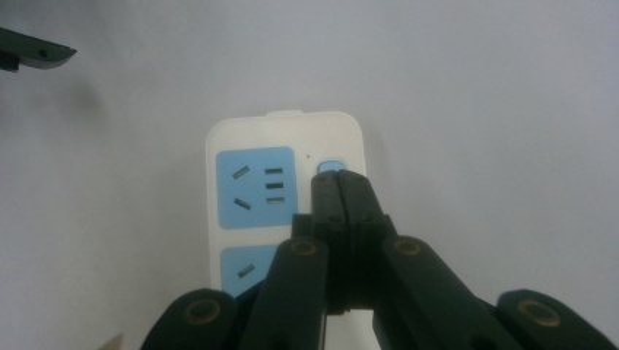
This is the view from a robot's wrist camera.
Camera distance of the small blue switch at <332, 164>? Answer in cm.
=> 14.2
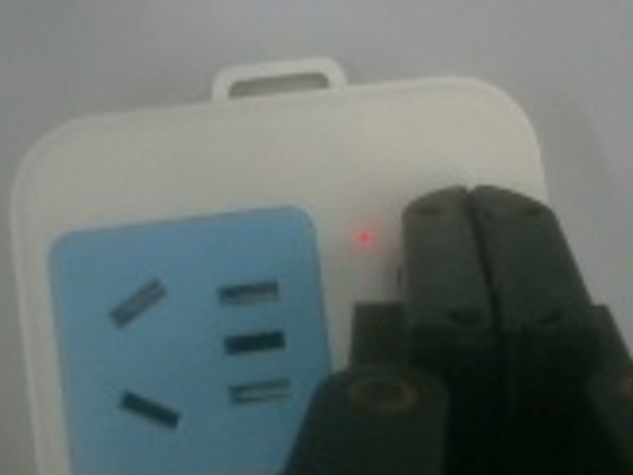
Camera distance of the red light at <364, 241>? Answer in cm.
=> 11.1
